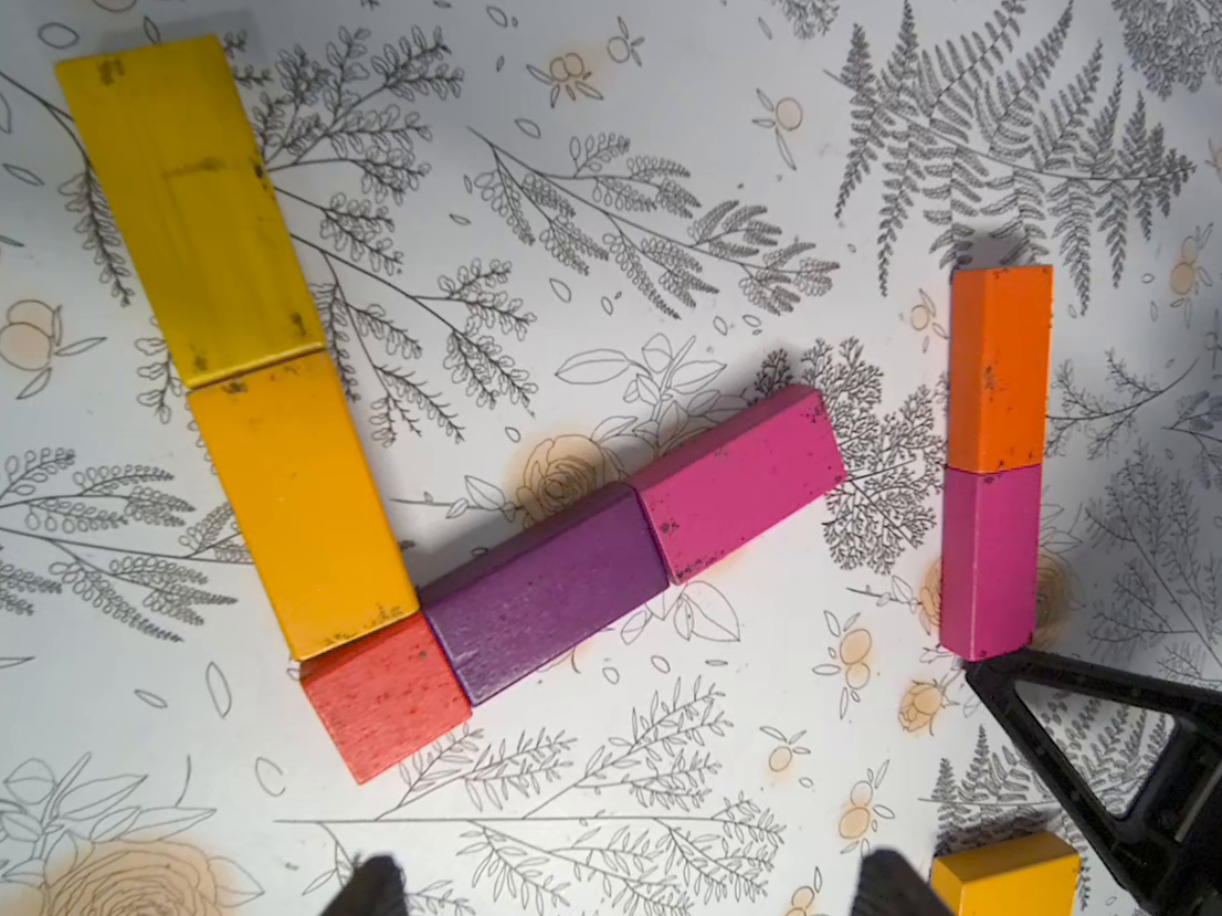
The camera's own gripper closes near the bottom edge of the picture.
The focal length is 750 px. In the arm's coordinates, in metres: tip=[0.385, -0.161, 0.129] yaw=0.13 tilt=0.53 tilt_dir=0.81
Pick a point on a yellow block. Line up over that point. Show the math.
Yellow block: at (275, 420)
Where the gripper would land: (459, 631)
Gap right in the image: about -0.037 m
Gap up in the image: about 0.049 m
Image right, in the arm's axes = (cos(yaw), sin(yaw)) = (cos(0.13), sin(0.13)) = (0.992, 0.130)
Image up, in the arm's axes = (-sin(yaw), cos(yaw)) = (-0.130, 0.992)
Move = gap right * image right + gap up * image up = -0.037 * (0.992, 0.130) + 0.049 * (-0.130, 0.992) = (-0.043, 0.044) m
New position = tip + move = (0.385, -0.161) + (-0.043, 0.044) = (0.342, -0.117) m
Length of the move = sqrt((-0.043)^2 + 0.044^2) = 0.062 m
Already lined up (within 0.02 m)? 0.062 >= 0.02, so no
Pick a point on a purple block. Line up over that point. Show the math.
Purple block: at (518, 603)
Where the gripper would land: (459, 631)
Gap right in the image: about 0.016 m
Gap up in the image: about 0.004 m
Image right, in the arm's axes = (cos(yaw), sin(yaw)) = (cos(0.13), sin(0.13)) = (0.992, 0.130)
Image up, in the arm's axes = (-sin(yaw), cos(yaw)) = (-0.130, 0.992)
Move = gap right * image right + gap up * image up = 0.016 * (0.992, 0.130) + 0.004 * (-0.130, 0.992) = (0.015, 0.006) m
New position = tip + move = (0.385, -0.161) + (0.015, 0.006) = (0.400, -0.155) m
Length of the move = sqrt(0.015^2 + 0.006^2) = 0.016 m
Already lined up (within 0.02 m)? 0.016 < 0.02, so yes
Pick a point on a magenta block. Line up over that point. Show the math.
Magenta block: at (755, 465)
Where the gripper would land: (459, 631)
Gap right in the image: about 0.082 m
Gap up in the image: about 0.033 m
Image right, in the arm's axes = (cos(yaw), sin(yaw)) = (cos(0.13), sin(0.13)) = (0.992, 0.130)
Image up, in the arm's axes = (-sin(yaw), cos(yaw)) = (-0.130, 0.992)
Move = gap right * image right + gap up * image up = 0.082 * (0.992, 0.130) + 0.033 * (-0.130, 0.992) = (0.077, 0.043) m
New position = tip + move = (0.385, -0.161) + (0.077, 0.043) = (0.462, -0.118) m
Length of the move = sqrt(0.077^2 + 0.043^2) = 0.088 m
Already lined up (within 0.02 m)? 0.088 >= 0.02, so no
